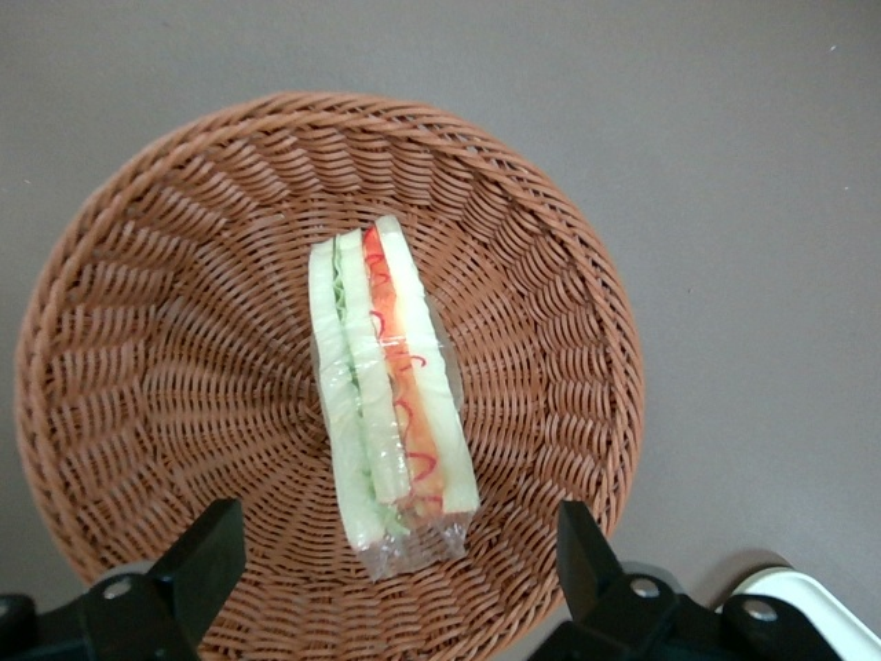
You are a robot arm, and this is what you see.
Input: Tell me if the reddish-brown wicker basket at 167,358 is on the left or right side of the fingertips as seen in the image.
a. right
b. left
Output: b
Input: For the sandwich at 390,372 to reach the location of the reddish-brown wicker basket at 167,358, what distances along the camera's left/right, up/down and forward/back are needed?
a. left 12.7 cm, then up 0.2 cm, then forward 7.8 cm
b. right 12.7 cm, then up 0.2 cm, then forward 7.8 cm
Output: a
